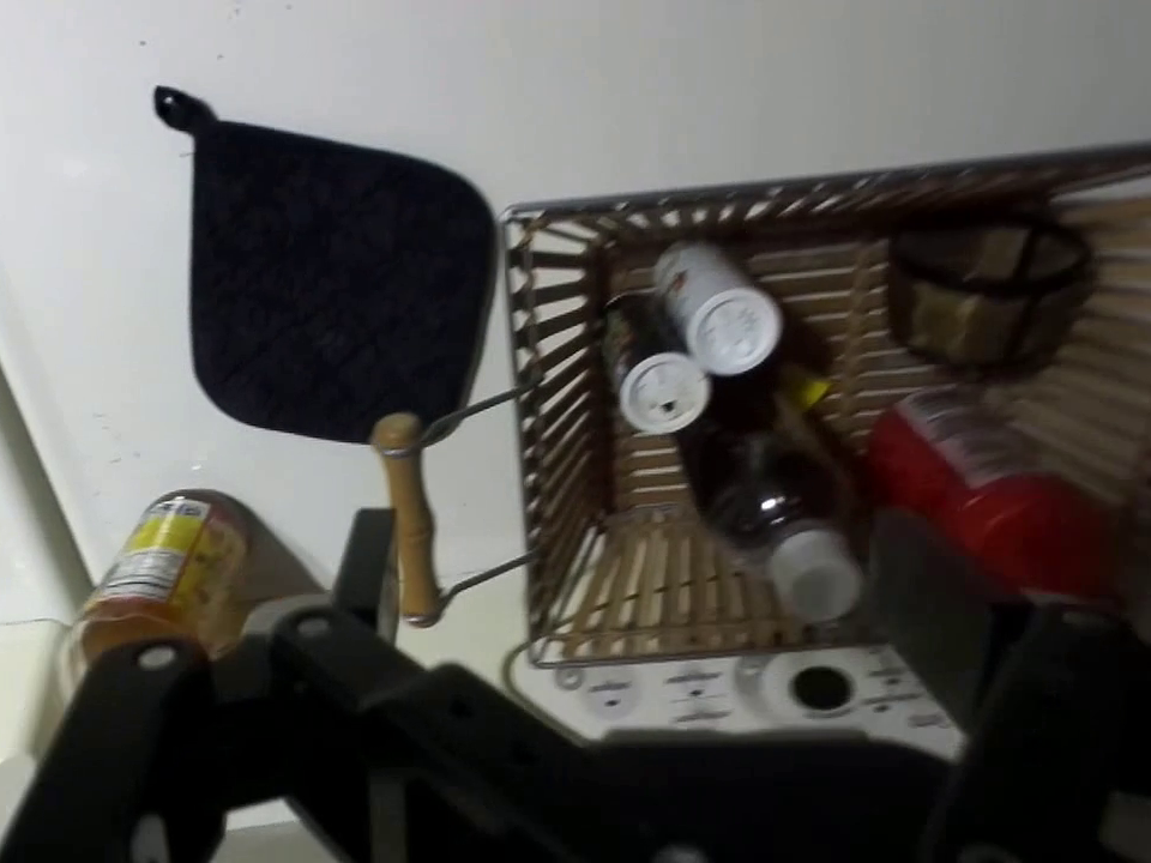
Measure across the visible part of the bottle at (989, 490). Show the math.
Actual span ≈ 13.4 cm
Opposite edges: (881, 416), (1108, 571)
Span in the image = √((1108 − 881)² + (571 − 416)²) = 275 px
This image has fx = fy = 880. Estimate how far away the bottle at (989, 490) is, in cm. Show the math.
Distance = focal length × actual span / span in the image = 880 × 13.4 / 275 = 42.9 cm
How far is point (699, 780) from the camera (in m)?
0.090
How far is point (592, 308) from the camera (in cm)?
47.9
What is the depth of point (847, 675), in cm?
49.7
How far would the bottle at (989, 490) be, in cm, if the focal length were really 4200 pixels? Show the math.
Distance = focal length × actual span / span in the image = 4200 × 13.4 / 275 = 204.7 cm
